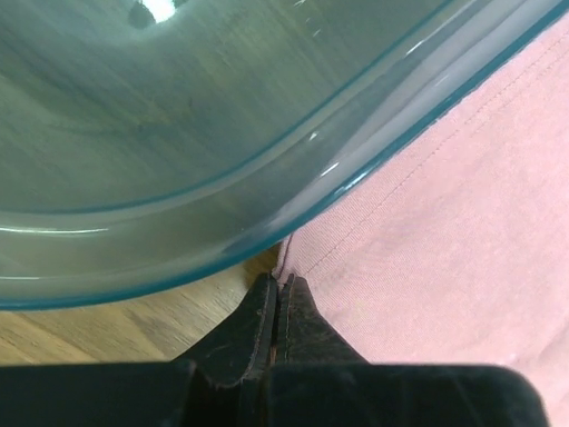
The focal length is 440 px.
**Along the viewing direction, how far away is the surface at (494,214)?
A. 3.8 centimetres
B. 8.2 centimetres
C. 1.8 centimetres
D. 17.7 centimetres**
D.

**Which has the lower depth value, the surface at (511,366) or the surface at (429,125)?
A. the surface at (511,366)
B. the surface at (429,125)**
B.

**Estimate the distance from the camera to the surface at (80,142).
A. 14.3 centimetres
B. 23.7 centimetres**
A.

